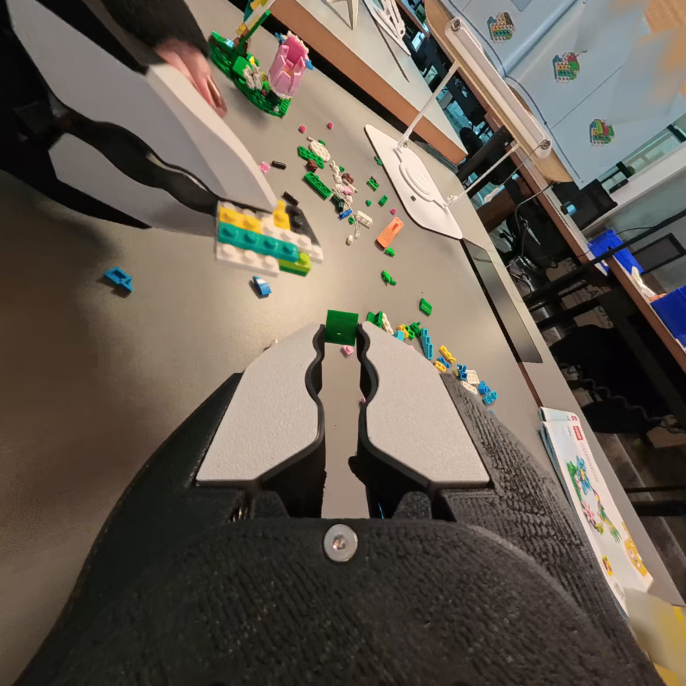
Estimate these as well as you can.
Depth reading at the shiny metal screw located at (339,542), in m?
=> 0.052 m.
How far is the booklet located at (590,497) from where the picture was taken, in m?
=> 0.365 m.
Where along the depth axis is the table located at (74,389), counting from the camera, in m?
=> 0.128 m.
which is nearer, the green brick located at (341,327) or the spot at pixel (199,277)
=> The green brick located at (341,327).
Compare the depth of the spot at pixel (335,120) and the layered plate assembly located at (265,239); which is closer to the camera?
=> The layered plate assembly located at (265,239).
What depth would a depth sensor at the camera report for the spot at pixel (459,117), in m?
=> 3.573 m.
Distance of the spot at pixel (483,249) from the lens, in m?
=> 0.594 m.
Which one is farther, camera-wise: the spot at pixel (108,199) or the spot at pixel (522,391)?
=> The spot at pixel (522,391).
